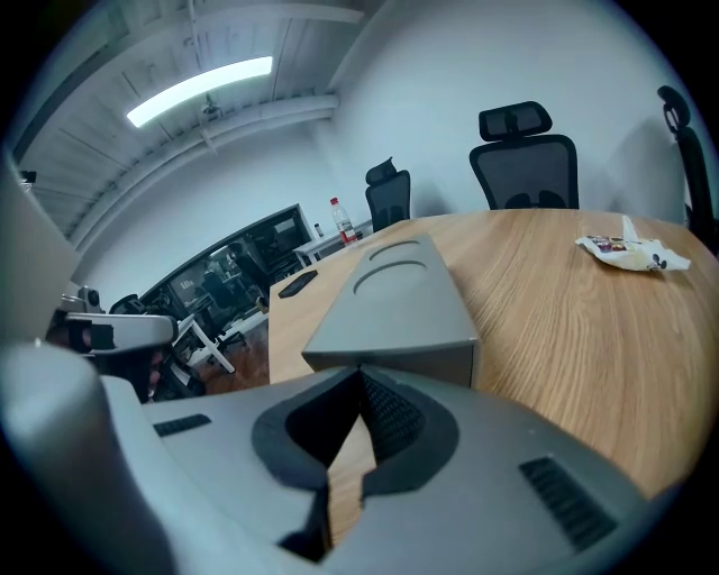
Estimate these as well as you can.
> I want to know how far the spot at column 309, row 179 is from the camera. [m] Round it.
Maybe 2.3 metres.
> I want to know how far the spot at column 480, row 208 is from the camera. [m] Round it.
Maybe 1.2 metres.
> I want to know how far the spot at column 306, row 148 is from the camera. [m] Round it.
Maybe 2.2 metres.
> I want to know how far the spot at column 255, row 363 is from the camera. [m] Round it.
Maybe 1.5 metres.
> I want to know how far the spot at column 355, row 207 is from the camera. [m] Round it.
Maybe 2.4 metres.
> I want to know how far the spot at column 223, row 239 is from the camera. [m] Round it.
Maybe 2.0 metres.
